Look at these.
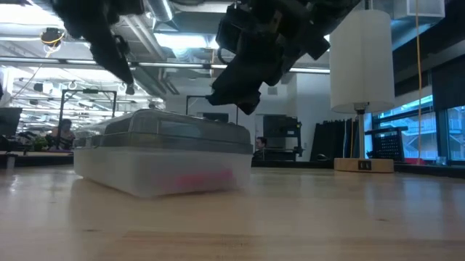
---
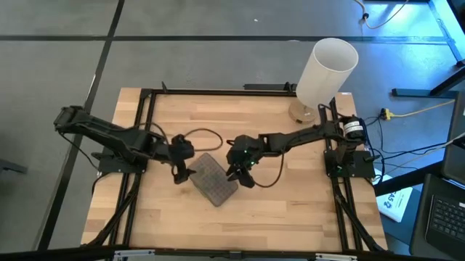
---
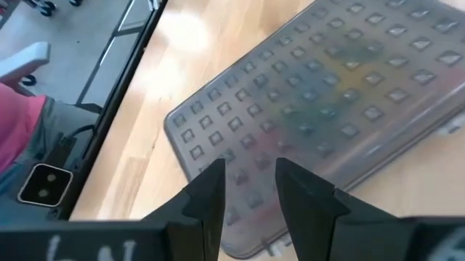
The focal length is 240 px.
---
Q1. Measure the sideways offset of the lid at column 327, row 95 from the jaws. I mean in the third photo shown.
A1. 1.9 inches right.

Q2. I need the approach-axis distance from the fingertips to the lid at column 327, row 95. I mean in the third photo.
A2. 2.0 inches.

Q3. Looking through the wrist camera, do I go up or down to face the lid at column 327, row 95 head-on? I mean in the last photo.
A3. Up.

